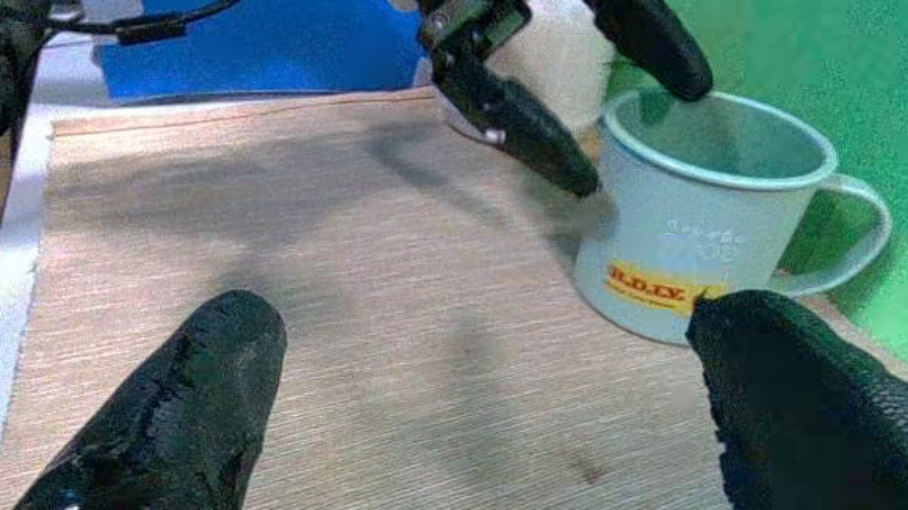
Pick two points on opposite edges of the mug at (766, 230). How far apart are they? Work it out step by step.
True size: about 10.5 cm
Endpoints: (612, 203), (880, 250)
Size in the image = sqrt((880 - 612)^2 + (250 - 203)^2) = 272 px
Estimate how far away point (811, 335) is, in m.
0.076
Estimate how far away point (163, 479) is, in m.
0.065
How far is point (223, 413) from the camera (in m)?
0.078
